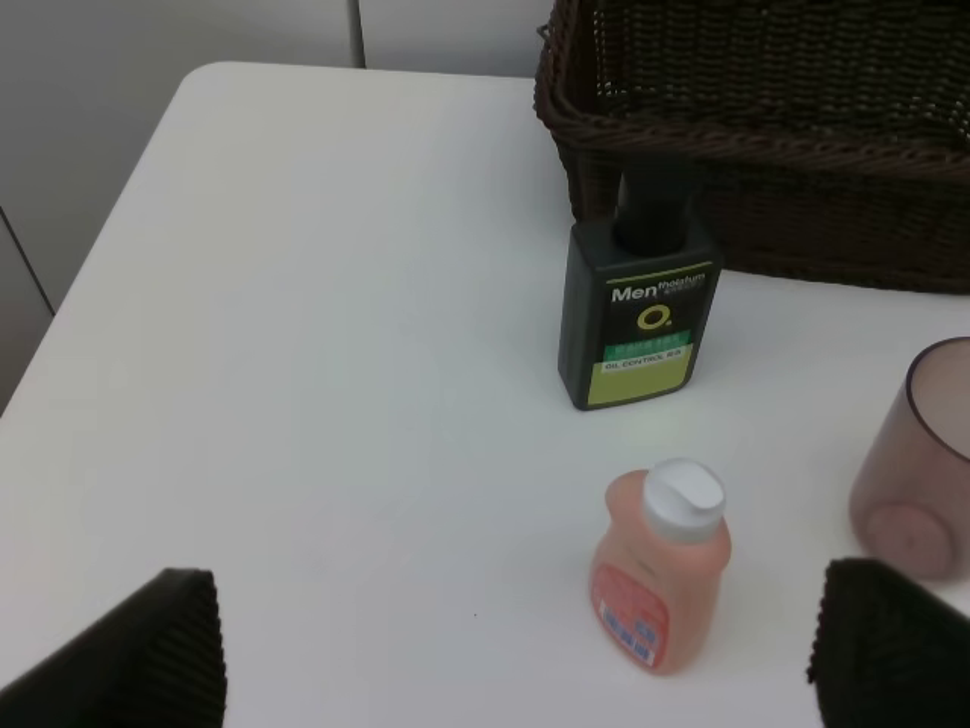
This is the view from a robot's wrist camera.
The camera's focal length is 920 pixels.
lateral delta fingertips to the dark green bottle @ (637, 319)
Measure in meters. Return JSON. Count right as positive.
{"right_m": 0.074}
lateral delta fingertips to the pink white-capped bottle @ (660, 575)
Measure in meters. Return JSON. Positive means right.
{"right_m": 0.067}
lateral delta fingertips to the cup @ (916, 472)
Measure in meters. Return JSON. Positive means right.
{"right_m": 0.184}
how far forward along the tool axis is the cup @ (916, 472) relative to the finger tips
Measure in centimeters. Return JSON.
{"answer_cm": 25.5}
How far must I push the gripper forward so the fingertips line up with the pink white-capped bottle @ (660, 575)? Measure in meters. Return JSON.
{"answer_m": 0.215}
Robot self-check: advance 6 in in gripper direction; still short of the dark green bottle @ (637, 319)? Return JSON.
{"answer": true}
